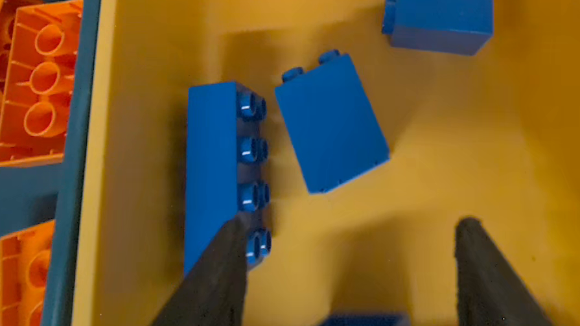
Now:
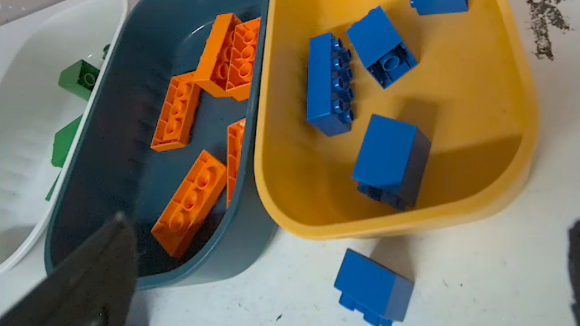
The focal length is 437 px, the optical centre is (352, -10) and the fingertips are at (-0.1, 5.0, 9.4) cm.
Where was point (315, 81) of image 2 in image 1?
[200, 181]
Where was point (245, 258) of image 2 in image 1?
out of view
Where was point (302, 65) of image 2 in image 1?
[173, 141]
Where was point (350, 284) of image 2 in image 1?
out of view
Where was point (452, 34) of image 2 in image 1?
[451, 100]
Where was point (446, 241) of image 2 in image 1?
out of view
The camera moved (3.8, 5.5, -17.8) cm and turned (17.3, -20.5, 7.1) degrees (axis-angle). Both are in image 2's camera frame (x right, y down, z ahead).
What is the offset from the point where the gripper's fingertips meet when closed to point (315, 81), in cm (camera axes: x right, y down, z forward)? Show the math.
Match in image 1: (200, 181)
Lens distortion: small
Corrected for the turn = (200, 181) rotated by (-17.3, 20.5, -7.1) degrees = (386, 363)
Disparity in y = 363 - 81 = 282 px
Pixels from centre = 363 - (-10) = 373 px
Depth = (focal length · move down - pixels from centre · move ahead) / disparity = (437 · 5.5 - 373 · (-17.8)) / 282 = (2403.5 - (-6639.4)) / 282 = 9042.9 / 282 = 32.1 cm
Right of the camera ≈ -2.7 cm
Down from the camera ≈ 6.3 cm
Offset = (right, down, depth) - fingertips = (-2.7, 6.3, 32.1) - (-0.1, 5.0, 9.4) = (-2.6, 1.3, 22.7) cm
Would closing now pinch that exact spot? no
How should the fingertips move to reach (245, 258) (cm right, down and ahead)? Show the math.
Match in image 1: out of view, so can't triangulate
Depth ≈ 27.4 cm
Right of the camera ≈ -6.7 cm
Down from the camera ≈ 15.8 cm
Offset = (right, down, depth) - fingertips = (-6.7, 15.8, 27.4) - (-0.1, 5.0, 9.4) = (-6.6, 10.8, 18.0) cm
Would closing now pinch that exact spot? no
